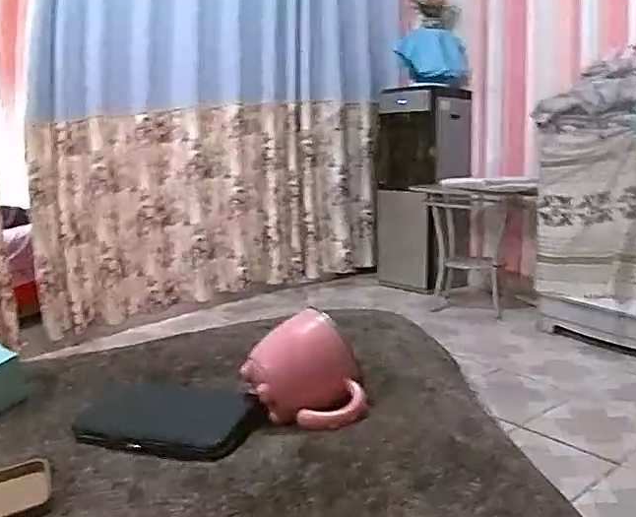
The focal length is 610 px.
**Question:** What's the depth to point [357, 112], in feet?
**Answer:** 10.4 ft

**Question:** what is distance of point [628, 234] to the camera
Measure in feet.
**Answer:** 6.2 ft

**Question:** Point [421, 270] and point [465, 336]: which is further from the camera?
**Answer:** point [421, 270]

**Question:** What distance is point [309, 249] from the camera at, in feet?
**Answer:** 10.4 ft

**Question:** When you look at this picture and think about how far things are from the camera, which would you say is nearer, point [276, 462] or point [477, 206]?
**Answer:** point [276, 462]

**Question:** Checking: how far is point [421, 270] from point [309, 249], in feet?
**Answer:** 1.9 ft

**Question:** Distance from point [357, 112] to point [465, 336], in feet?
**Answer:** 4.8 ft

